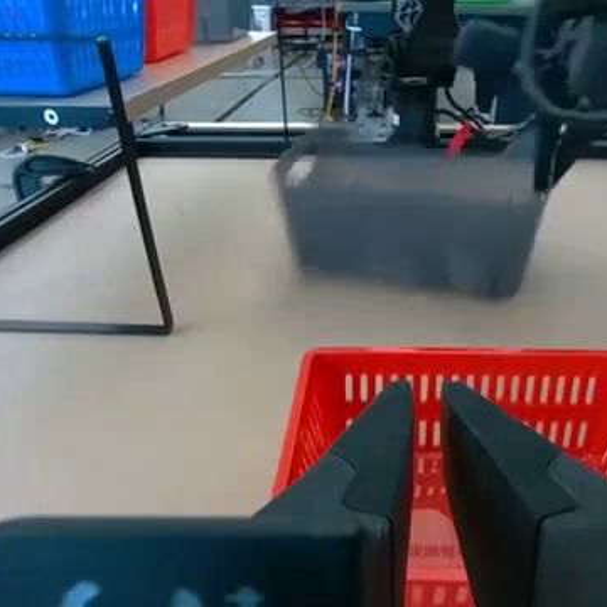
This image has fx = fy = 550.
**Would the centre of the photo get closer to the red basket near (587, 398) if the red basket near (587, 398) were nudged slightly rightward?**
No

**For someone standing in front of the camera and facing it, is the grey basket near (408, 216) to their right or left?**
Left

